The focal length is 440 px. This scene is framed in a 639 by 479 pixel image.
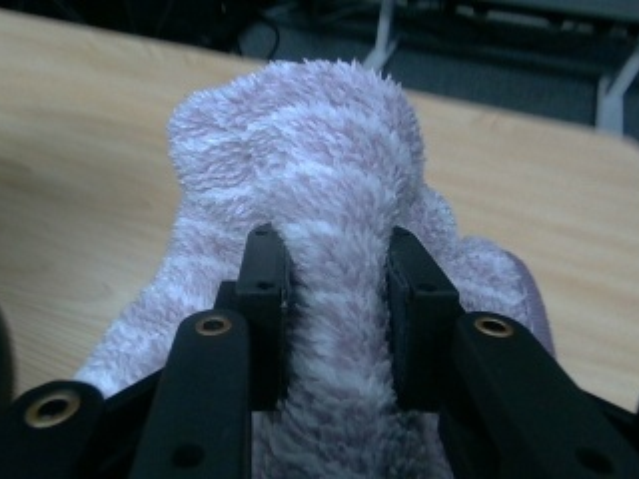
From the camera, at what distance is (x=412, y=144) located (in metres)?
0.128

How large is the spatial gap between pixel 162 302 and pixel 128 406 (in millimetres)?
53

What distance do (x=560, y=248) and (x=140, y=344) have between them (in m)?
0.241

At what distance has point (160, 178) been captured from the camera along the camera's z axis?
11.14 inches

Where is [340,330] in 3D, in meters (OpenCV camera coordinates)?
(0.004, 0.018, 0.088)

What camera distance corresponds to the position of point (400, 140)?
122 millimetres

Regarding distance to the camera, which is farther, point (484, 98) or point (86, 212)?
point (484, 98)

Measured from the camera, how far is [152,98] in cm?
34.4

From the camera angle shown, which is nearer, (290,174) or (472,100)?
(290,174)

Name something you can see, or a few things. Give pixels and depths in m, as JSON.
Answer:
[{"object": "wooden table", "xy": [12, 128], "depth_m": 0.313}]

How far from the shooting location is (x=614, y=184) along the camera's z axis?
0.982 feet

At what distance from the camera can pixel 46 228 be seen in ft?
0.821

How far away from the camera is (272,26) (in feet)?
5.644

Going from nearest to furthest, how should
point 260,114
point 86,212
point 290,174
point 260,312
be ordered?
point 260,312 < point 290,174 < point 260,114 < point 86,212

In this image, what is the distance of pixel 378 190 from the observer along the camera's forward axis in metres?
0.105

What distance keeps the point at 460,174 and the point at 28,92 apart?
0.349m

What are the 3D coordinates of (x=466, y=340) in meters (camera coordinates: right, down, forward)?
(0.023, 0.016, 0.071)
